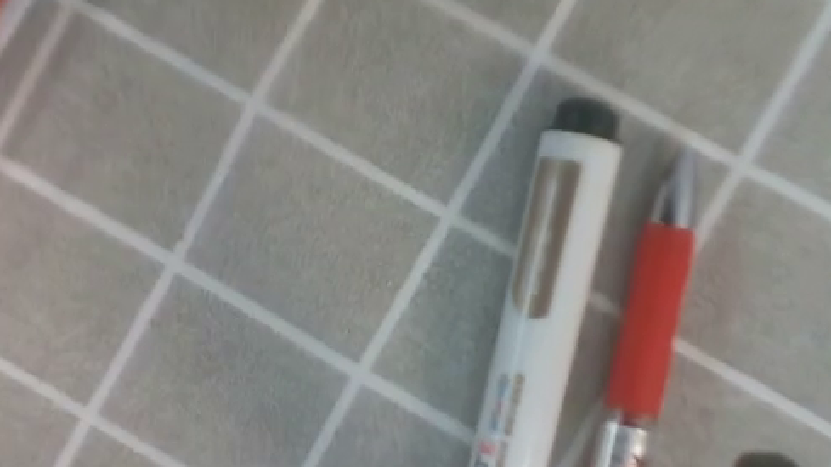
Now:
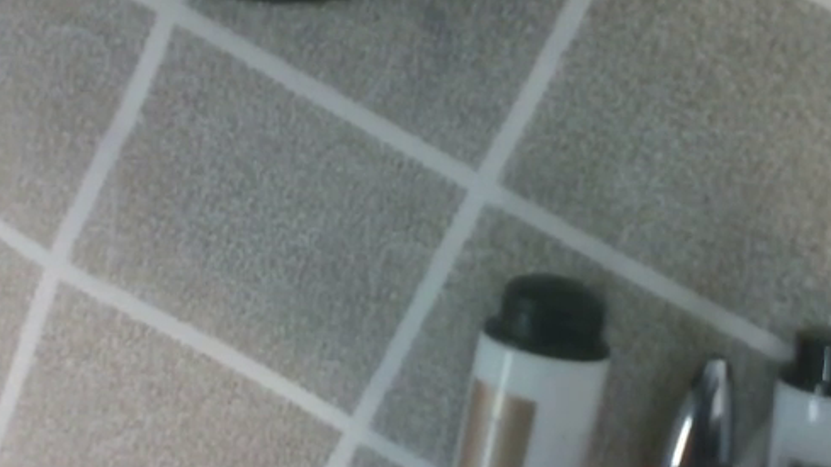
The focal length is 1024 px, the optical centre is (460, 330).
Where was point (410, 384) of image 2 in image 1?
[487, 185]
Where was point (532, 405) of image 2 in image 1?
[579, 165]
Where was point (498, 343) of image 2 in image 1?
[556, 130]
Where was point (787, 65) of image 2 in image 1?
out of view
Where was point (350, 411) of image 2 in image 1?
[446, 203]
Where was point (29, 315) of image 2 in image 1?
[226, 145]
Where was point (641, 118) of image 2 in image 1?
[635, 13]
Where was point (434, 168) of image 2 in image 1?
[508, 45]
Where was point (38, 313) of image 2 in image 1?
[232, 144]
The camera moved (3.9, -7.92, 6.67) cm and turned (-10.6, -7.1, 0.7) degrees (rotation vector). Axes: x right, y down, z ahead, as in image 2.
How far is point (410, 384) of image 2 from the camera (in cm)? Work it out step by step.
In image 1: (487, 185)
Lens distortion: small
Corrected for the turn = (487, 185) rotated by (10.6, 7.1, -0.7) degrees = (616, -20)
Shift in y = -20 - 384 = -404 px
Pixels from centre = -20 - 330 = -350 px
Depth = (focal length · move down - pixels from centre · move ahead) / shift = (1024 · (-7.92) - (-350) · 6.67) / (-404) = (-8110.08 - (-2334.5)) / (-404) = -5775.58 / (-404) = 14.3 cm
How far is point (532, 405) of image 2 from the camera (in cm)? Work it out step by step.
In image 1: (579, 165)
Lens distortion: small
Corrected for the turn = (579, 165) rotated by (10.6, 7.1, -0.7) degrees = (716, -47)
Shift in y = -47 - 405 = -452 px
Pixels from centre = -47 - 330 = -377 px
Depth = (focal length · move down - pixels from centre · move ahead) / shift = (1024 · (-7.92) - (-377) · 6.67) / (-452) = (-8110.08 - (-2514.59)) / (-452) = -5595.49 / (-452) = 12.4 cm
